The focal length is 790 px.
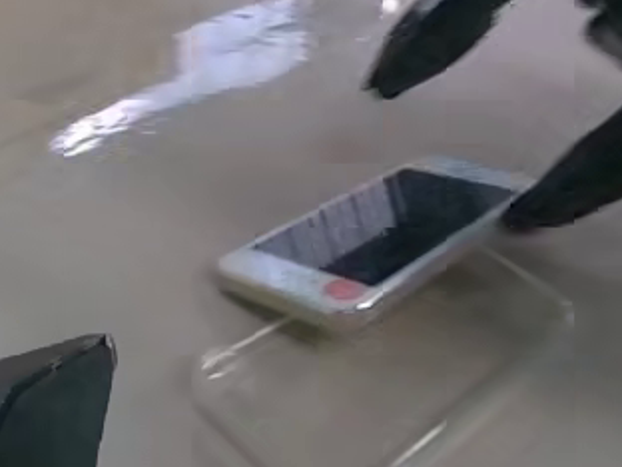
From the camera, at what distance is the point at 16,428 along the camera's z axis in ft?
0.23

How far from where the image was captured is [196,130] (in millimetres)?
317

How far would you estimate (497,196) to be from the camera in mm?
272

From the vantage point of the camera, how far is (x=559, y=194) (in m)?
0.24

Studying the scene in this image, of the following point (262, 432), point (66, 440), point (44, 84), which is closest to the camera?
point (66, 440)

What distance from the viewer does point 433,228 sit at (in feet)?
0.85

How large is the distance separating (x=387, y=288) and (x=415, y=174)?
0.236 feet

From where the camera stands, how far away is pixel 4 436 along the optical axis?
0.07 meters

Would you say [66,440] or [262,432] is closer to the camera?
[66,440]

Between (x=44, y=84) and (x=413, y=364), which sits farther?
(x=44, y=84)

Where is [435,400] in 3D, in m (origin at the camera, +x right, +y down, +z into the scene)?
(0.036, 0.048, 0.220)

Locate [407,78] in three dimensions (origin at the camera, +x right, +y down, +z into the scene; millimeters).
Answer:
(35, -55, 290)

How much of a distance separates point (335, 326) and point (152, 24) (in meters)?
0.22

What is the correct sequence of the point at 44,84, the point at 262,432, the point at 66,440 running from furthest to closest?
the point at 44,84
the point at 262,432
the point at 66,440

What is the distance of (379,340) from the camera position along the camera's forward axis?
9.33 inches

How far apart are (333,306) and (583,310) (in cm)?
9.3

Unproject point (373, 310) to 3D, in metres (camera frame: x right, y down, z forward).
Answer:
(0.018, 0.023, 0.227)

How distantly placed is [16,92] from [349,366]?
18.5cm

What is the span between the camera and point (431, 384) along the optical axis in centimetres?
22.5

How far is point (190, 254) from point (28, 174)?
0.226 ft

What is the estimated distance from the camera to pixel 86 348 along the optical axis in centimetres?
9.1

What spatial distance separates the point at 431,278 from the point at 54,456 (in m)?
0.18
